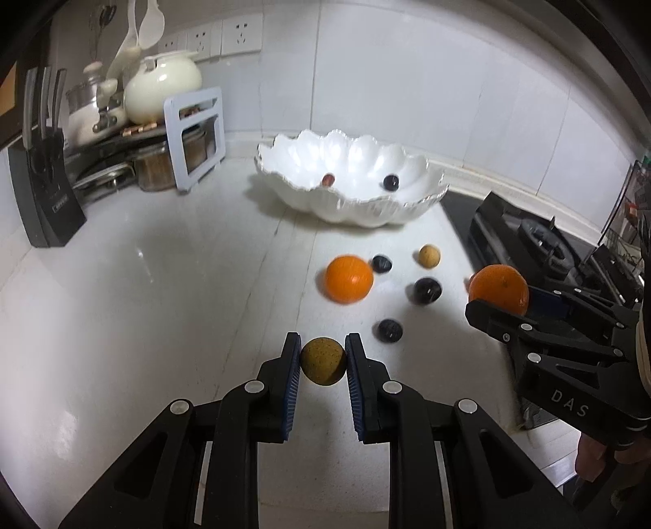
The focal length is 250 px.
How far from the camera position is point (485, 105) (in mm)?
345

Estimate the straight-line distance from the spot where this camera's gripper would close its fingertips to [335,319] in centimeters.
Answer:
9.1

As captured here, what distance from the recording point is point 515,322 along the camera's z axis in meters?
0.107

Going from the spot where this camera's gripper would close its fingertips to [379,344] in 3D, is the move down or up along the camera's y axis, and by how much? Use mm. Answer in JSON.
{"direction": "down", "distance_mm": 24}

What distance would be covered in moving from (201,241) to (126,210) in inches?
8.64

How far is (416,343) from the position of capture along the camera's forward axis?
207 millimetres

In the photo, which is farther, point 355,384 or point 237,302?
point 237,302

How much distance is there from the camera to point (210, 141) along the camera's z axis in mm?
412

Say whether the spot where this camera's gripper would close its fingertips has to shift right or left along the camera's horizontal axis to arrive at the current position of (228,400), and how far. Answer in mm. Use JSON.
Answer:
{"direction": "left", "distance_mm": 29}

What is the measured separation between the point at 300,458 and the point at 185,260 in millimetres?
235

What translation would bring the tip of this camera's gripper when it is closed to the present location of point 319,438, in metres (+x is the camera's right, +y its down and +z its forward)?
(-0.002, 0.078, 0.017)

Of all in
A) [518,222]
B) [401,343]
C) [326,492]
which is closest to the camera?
[326,492]

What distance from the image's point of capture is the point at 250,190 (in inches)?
15.04

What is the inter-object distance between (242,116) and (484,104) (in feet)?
1.686

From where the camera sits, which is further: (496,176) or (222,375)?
(496,176)

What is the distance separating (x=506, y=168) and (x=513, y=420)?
1.796 feet

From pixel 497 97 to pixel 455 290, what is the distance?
45.1 cm

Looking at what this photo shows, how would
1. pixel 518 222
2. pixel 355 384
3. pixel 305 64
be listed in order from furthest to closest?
1. pixel 305 64
2. pixel 518 222
3. pixel 355 384

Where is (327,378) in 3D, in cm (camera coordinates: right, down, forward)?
(0.2, 4.5, 10.5)

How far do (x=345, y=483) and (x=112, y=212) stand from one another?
0.524m

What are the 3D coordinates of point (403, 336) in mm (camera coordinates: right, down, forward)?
(72, 54, 212)

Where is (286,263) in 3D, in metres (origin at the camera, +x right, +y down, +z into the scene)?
(-0.039, -0.014, 0.266)

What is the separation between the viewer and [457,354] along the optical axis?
0.200 meters

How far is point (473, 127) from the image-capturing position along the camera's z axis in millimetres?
390

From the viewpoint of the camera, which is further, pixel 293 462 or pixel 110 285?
pixel 110 285

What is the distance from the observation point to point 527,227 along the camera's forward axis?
0.297 meters

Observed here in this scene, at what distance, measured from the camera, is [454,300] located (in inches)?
9.66
